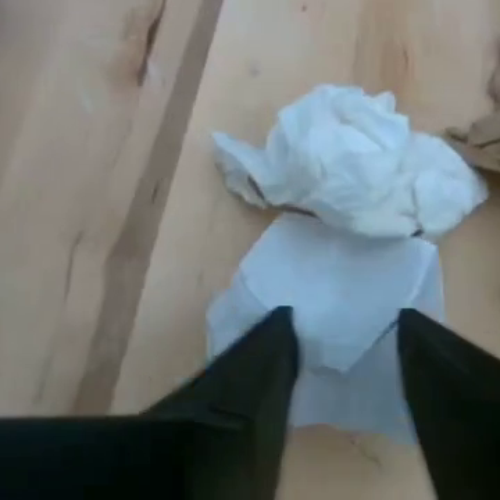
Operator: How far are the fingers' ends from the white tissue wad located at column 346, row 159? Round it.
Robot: 0.04 meters
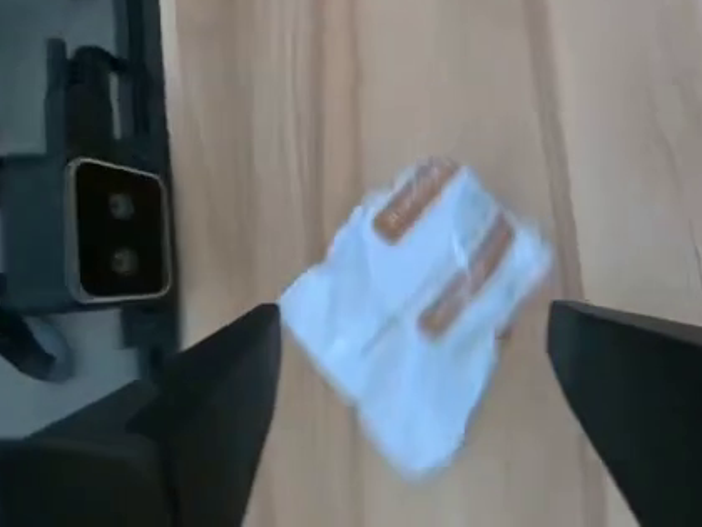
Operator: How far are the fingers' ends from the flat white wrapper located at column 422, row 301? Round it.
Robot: 0.05 meters
